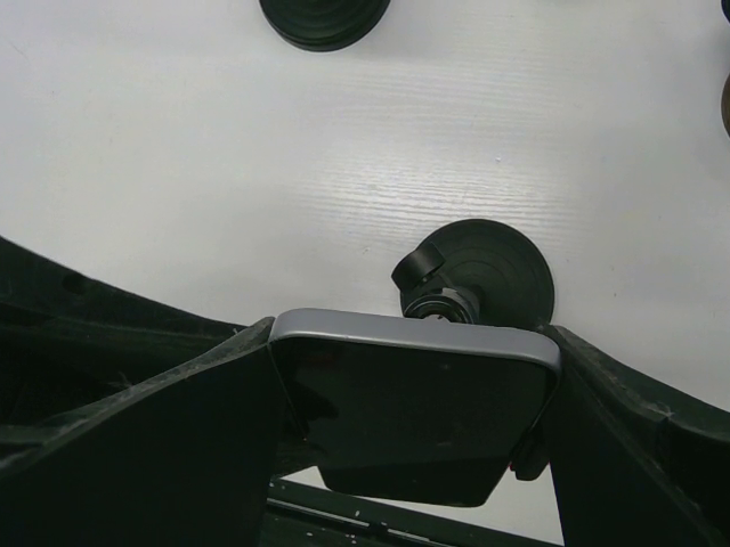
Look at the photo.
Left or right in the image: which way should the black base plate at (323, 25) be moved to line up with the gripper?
right
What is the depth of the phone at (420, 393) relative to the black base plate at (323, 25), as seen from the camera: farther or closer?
closer
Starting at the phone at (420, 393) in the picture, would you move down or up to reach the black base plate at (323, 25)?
up
